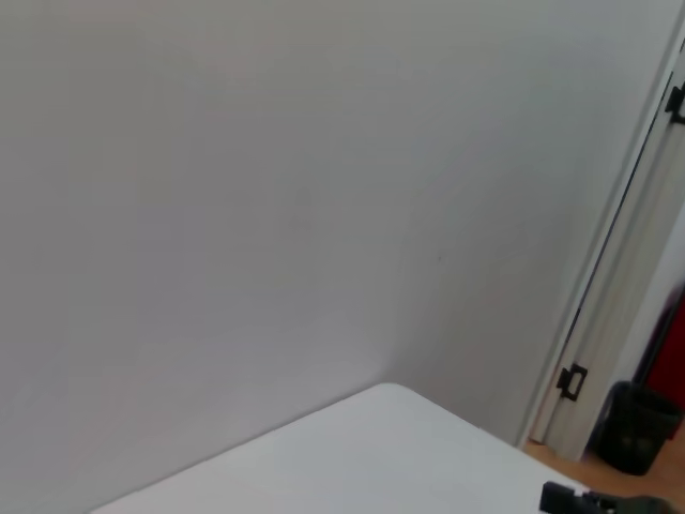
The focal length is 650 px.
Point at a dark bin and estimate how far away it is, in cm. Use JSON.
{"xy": [632, 429], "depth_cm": 175.9}
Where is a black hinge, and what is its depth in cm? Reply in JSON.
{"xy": [569, 381], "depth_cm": 173.2}
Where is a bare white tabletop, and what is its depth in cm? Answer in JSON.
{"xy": [375, 462], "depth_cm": 59.4}
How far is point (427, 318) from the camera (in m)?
0.773
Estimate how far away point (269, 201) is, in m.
0.482
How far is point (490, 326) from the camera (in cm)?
94.8
